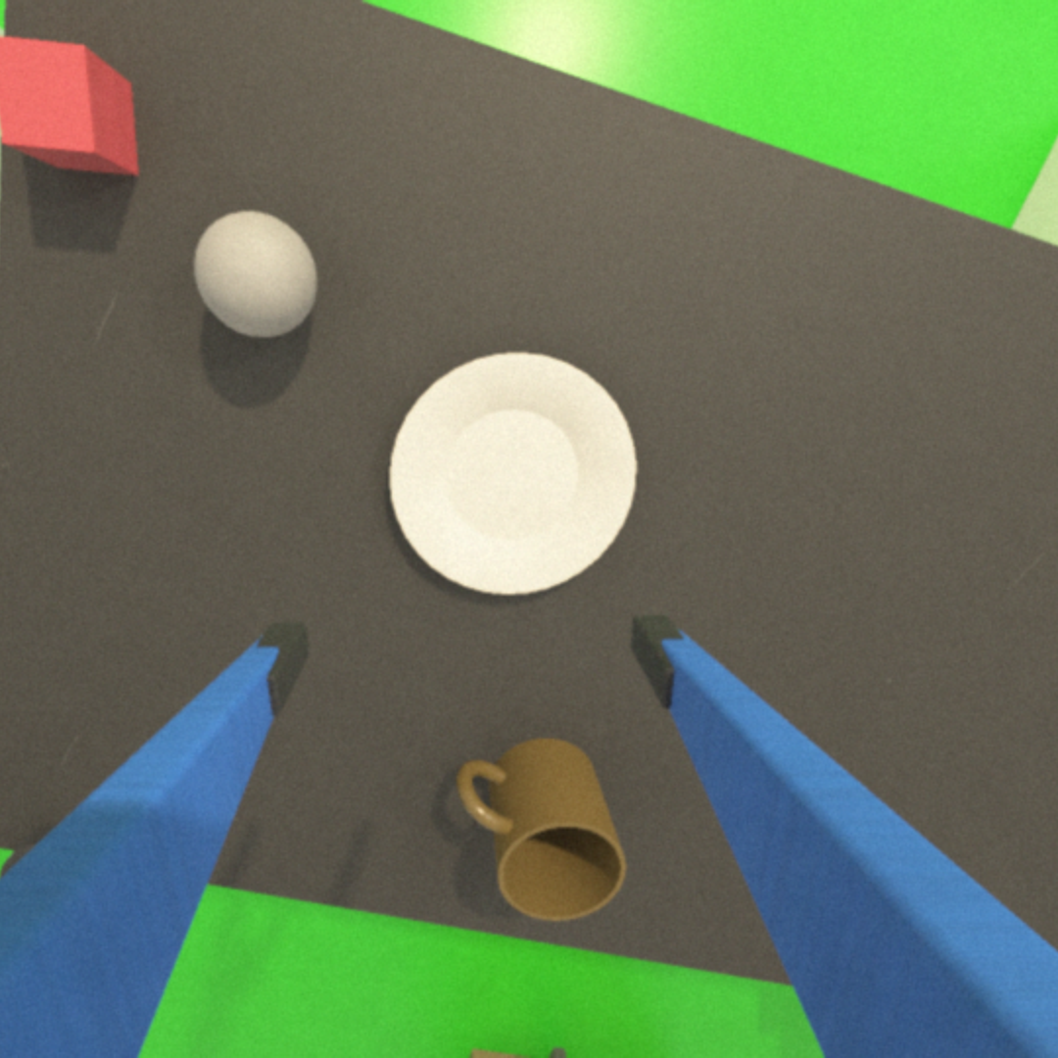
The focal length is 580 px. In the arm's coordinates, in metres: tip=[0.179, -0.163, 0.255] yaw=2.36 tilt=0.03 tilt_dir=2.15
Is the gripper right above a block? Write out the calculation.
Block: at (63, 104)
Spot straight below the gripper: (451, 434)
Offset right in the image ≈ -0.166 m
Offset up in the image ≈ 0.153 m
Image right, in the arm's axes = (cos(yaw), sin(yaw)) = (cos(2.36), sin(2.36)) = (-0.710, 0.704)
Image up, in the arm's axes = (-sin(yaw), cos(yaw)) = (-0.704, -0.710)
Move = offset right × image right + offset up × image up = -0.166 × (-0.710, 0.704) + 0.153 × (-0.704, -0.710) = (0.010, -0.225) m
Target = tip + move = (0.179, -0.163) + (0.010, -0.225) = (0.189, -0.388) m
Distance to move = √(0.010² + (-0.225)²) = 0.225 m
Lined up (within 0.02 m)? 0.225 ≥ 0.02, so no
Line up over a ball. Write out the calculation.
Ball: at (255, 275)
Spot straight below the gripper: (451, 434)
Offset right in the image ≈ -0.087 m
Offset up in the image ≈ 0.082 m
Image right, in the arm's axes = (cos(yaw), sin(yaw)) = (cos(2.36), sin(2.36)) = (-0.710, 0.704)
Image up, in the arm's axes = (-sin(yaw), cos(yaw)) = (-0.704, -0.710)
Move = offset right × image right + offset up × image up = -0.087 × (-0.710, 0.704) + 0.082 × (-0.704, -0.710) = (0.004, -0.119) m
Target = tip + move = (0.179, -0.163) + (0.004, -0.119) = (0.183, -0.282) m
Distance to move = √(0.004² + (-0.119)²) = 0.119 m
Lined up before the move (within 0.02 m)? 0.119 ≥ 0.02, so no
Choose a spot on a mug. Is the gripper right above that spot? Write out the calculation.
Mug: at (557, 855)
Spot straight below the gripper: (451, 434)
Offset right in the image ≈ 0.067 m
Offset up in the image ≈ -0.292 m
Image right, in the arm's axes = (cos(yaw), sin(yaw)) = (cos(2.36), sin(2.36)) = (-0.710, 0.704)
Image up, in the arm's axes = (-sin(yaw), cos(yaw)) = (-0.704, -0.710)
Move = offset right × image right + offset up × image up = 0.067 × (-0.710, 0.704) + (-0.292) × (-0.704, -0.710) = (0.158, 0.254) m
Target = tip + move = (0.179, -0.163) + (0.158, 0.254) = (0.337, 0.091) m
Distance to move = √(0.158² + 0.254²) = 0.299 m
Lined up (within 0.02 m)? 0.299 ≥ 0.02, so no
